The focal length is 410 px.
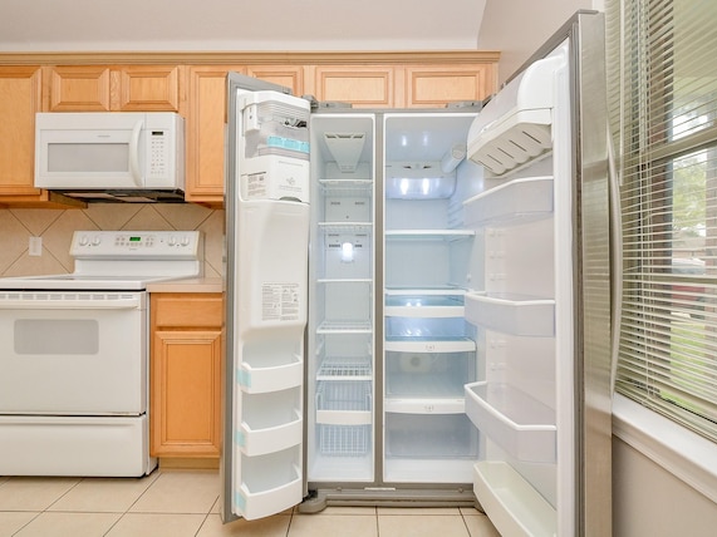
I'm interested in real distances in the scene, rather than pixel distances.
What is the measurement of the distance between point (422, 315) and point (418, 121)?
2.70ft

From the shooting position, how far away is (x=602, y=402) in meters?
1.06

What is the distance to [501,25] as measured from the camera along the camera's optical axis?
2038 millimetres

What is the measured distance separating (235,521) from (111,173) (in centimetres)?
176

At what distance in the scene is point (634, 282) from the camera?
1.15 meters

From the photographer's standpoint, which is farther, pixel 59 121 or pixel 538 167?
pixel 59 121

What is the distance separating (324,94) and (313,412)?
5.25ft

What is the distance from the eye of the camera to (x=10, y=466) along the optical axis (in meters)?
1.85

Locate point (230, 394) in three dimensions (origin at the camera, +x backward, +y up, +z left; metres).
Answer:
(-1.47, -0.46, 0.47)

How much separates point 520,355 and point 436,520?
76 centimetres

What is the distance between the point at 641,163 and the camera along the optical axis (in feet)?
3.65

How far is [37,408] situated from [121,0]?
2.20 m

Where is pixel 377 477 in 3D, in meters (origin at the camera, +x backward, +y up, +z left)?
(-1.70, -0.87, -0.08)

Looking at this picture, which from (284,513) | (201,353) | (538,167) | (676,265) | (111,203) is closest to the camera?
(676,265)

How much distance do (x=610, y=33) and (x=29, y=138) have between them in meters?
2.68

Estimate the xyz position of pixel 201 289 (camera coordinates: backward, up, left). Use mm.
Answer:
(-1961, -100, 762)

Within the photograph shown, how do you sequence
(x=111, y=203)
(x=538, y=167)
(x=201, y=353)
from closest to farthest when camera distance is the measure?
(x=538, y=167)
(x=201, y=353)
(x=111, y=203)

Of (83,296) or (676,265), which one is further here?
(83,296)

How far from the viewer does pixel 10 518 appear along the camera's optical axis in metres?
1.60

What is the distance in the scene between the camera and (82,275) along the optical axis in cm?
239

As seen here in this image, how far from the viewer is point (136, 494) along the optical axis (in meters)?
1.79

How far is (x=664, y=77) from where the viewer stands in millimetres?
1049
